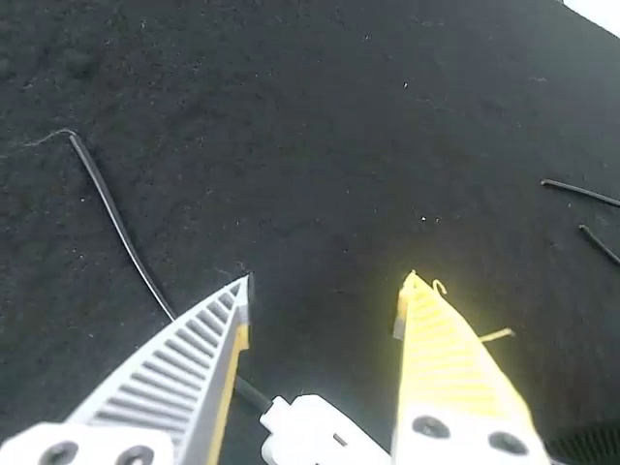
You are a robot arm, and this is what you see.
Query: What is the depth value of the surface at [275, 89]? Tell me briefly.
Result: The surface at [275, 89] is at a depth of 0.229 meters.
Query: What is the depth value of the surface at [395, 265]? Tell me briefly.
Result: The surface at [395, 265] is at a depth of 0.215 meters.
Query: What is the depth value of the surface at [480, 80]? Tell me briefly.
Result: The surface at [480, 80] is at a depth of 0.297 meters.
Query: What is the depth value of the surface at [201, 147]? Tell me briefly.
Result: The surface at [201, 147] is at a depth of 0.199 meters.
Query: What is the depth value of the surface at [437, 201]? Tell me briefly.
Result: The surface at [437, 201] is at a depth of 0.241 meters.
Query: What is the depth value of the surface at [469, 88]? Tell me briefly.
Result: The surface at [469, 88] is at a depth of 0.289 meters.
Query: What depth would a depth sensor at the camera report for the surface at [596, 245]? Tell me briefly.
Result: Relative to the camera, the surface at [596, 245] sits at a depth of 0.274 meters.
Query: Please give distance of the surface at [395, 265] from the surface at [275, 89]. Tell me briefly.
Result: Between the surface at [395, 265] and the surface at [275, 89], the distance is 0.109 meters.
